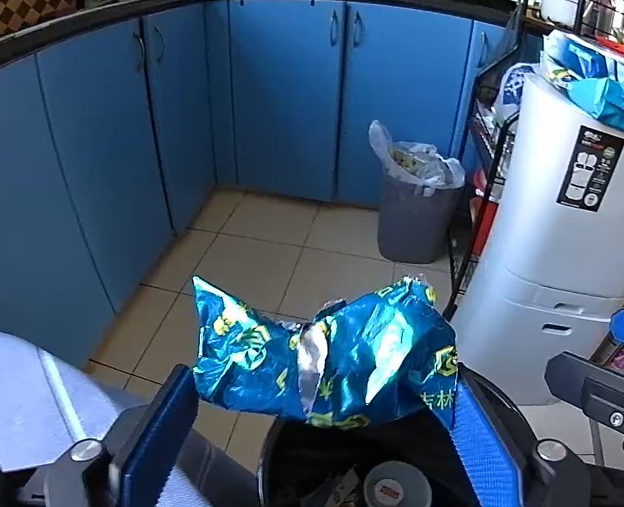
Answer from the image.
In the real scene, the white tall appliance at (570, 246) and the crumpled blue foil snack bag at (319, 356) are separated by 64.0 centimetres, point to point.
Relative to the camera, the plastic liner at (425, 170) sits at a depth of 109.2 centimetres.
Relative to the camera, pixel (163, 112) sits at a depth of 102.3 centimetres.
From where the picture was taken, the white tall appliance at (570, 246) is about 56.9 centimetres away.
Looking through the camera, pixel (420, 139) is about 122.6 centimetres away.
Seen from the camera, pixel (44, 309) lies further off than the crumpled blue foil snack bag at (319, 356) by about 59.9 centimetres.
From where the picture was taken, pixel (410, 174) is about 105.3 centimetres away.
